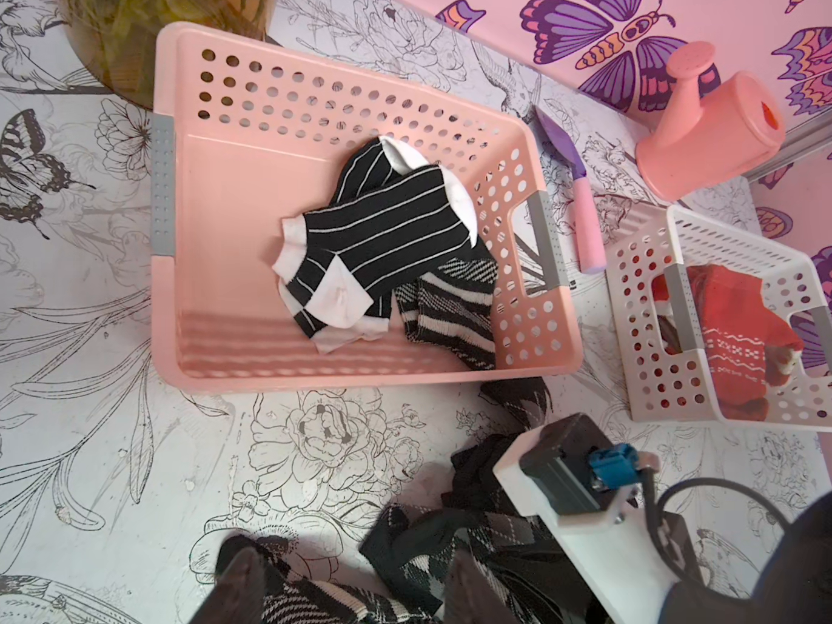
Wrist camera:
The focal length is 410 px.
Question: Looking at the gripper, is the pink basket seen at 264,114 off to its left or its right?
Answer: left

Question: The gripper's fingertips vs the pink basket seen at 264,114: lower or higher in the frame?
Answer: lower

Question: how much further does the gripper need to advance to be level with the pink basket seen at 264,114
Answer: roughly 0.285 m

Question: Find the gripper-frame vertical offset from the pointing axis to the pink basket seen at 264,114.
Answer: up by 0.093 m

